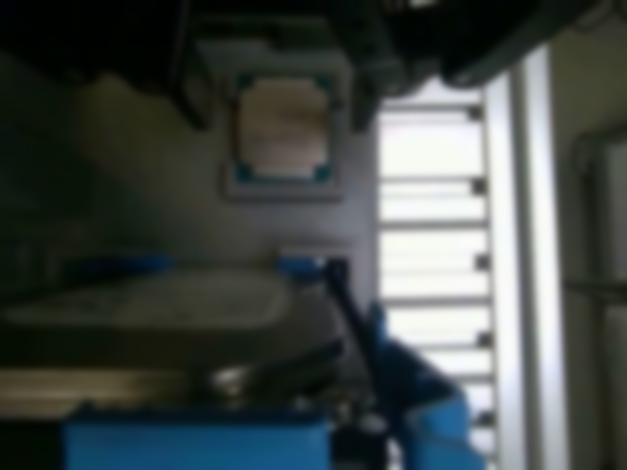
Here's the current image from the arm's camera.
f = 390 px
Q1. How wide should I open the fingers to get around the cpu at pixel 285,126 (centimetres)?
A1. 4.3

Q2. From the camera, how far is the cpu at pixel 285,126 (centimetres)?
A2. 18.1

